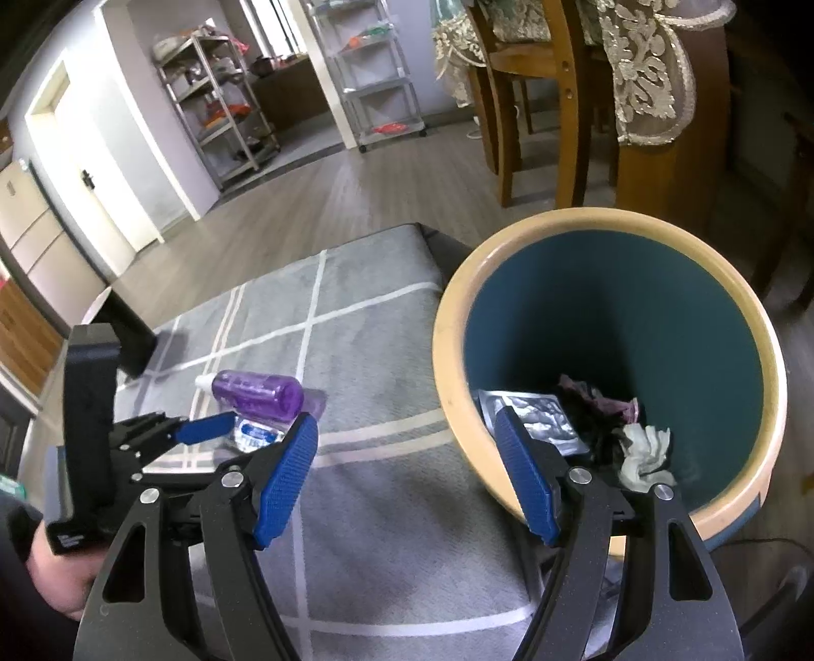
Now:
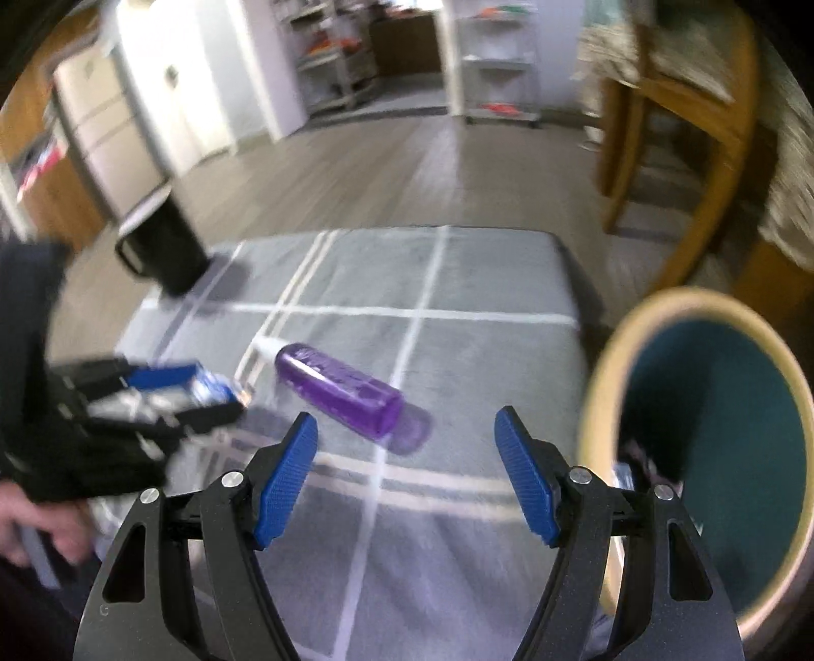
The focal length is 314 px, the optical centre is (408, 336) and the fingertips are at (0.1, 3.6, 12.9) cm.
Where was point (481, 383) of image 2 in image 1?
[359, 356]
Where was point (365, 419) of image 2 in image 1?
[274, 406]
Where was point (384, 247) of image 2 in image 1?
[280, 284]
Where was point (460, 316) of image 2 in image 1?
[339, 313]
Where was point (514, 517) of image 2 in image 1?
[405, 450]
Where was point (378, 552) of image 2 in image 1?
[306, 507]
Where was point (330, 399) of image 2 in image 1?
[248, 400]
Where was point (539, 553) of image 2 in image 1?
[434, 474]
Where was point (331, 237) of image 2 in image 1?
[242, 289]
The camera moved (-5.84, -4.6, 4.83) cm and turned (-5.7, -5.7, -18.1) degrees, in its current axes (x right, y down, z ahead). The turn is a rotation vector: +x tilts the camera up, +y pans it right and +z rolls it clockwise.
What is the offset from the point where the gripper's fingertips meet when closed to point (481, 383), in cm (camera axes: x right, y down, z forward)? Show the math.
In image 1: (359, 356)
Lens distortion: small
Corrected for the turn = (359, 356) rotated by (5.7, 5.7, 18.1) degrees = (391, 314)
Disparity in x = 391 − 481 = -90 px
Pixels from centre = 391 − 408 = -17 px
Depth = (focal length × move right − pixels from centre × move ahead) / disparity = (314 × (-5.84) − (-17) × 4.83) / (-90) = (-1833.76 − (-82.11)) / (-90) = -1751.65 / (-90) = 19.5 cm
Right of the camera ≈ 4.7 cm
Down from the camera ≈ 3.0 cm
Offset = (right, down, depth) − fingertips = (4.7, 3.0, 19.5) − (0.1, 3.6, 12.9) = (4.6, -0.6, 6.6) cm
Would closing now pinch that exact spot? no
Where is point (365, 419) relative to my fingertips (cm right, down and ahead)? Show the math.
In image 1: (274, 406)
Lens distortion: small
Corrected for the turn = (274, 406) rotated by (5.7, 5.7, 18.1) degrees = (301, 334)
Disparity in y = 334 − 419 = -85 px
Pixels from centre = 334 − 336 = -2 px
Depth = (focal length × move down − pixels from centre × move ahead) / disparity = (314 × (-4.6) − (-2) × 4.83) / (-85) = (-1444.4 − (-9.66)) / (-85) = -1434.74 / (-85) = 16.9 cm
Right of the camera ≈ -2.4 cm
Down from the camera ≈ 4.6 cm
Offset = (right, down, depth) − fingertips = (-2.4, 4.6, 16.9) − (0.1, 3.6, 12.9) = (-2.5, 1.0, 4.0) cm
Would closing now pinch that exact spot? no
